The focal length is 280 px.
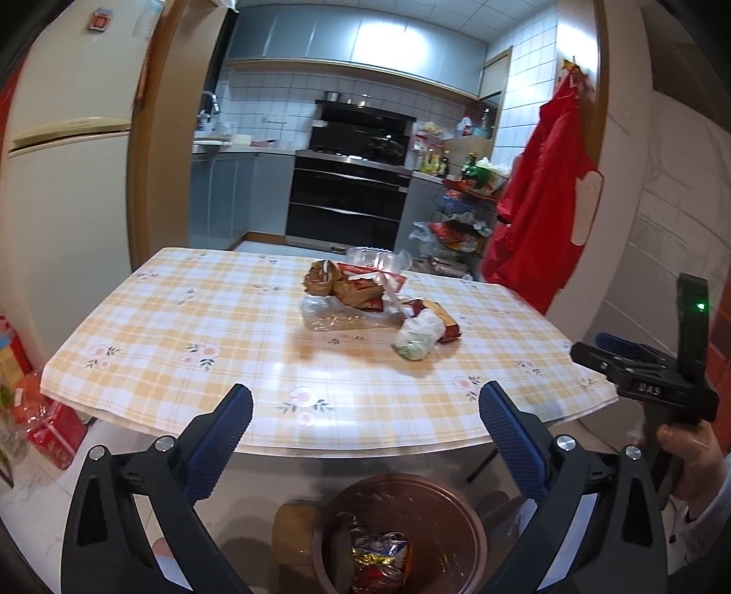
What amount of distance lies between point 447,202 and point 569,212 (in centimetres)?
92.5

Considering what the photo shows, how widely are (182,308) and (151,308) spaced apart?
0.222 feet

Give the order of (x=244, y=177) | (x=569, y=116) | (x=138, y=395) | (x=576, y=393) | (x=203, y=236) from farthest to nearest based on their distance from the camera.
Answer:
(x=244, y=177) > (x=203, y=236) > (x=569, y=116) > (x=576, y=393) > (x=138, y=395)

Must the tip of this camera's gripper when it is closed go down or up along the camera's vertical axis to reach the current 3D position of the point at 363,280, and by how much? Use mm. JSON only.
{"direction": "up", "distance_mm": 74}

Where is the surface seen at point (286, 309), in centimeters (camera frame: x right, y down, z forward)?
(-15.2, 1.1, 54.0)

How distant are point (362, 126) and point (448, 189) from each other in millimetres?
1170

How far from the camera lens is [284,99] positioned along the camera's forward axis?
6.753ft

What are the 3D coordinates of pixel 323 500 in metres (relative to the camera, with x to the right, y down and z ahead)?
(-0.111, 0.545, 0.637)

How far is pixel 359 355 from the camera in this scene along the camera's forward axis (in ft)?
1.52

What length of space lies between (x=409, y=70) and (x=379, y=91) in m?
0.41

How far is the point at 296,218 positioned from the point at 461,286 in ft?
5.43

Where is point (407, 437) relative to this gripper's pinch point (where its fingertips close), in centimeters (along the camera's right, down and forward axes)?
(5.7, 13.9, 20.2)

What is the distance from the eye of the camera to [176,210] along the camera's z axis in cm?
90.0

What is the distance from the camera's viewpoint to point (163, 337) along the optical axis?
38.0 centimetres

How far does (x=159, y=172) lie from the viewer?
71.1cm

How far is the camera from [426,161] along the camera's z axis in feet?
6.45

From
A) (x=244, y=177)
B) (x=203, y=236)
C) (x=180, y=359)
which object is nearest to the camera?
(x=180, y=359)

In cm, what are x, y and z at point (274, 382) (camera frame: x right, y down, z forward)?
(-12.5, 11.1, 37.0)

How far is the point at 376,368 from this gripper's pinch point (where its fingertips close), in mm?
320

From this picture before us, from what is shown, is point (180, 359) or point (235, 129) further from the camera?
point (235, 129)

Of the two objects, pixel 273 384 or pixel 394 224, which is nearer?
pixel 273 384

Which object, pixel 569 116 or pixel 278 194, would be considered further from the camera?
pixel 278 194

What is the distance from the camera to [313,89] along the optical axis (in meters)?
2.03

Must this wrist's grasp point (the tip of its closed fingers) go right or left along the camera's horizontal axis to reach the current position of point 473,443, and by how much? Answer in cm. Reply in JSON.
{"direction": "right", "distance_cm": 15.6}

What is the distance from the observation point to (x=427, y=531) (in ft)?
1.28

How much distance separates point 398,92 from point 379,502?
2.85 metres

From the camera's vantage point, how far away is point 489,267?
1.16 m
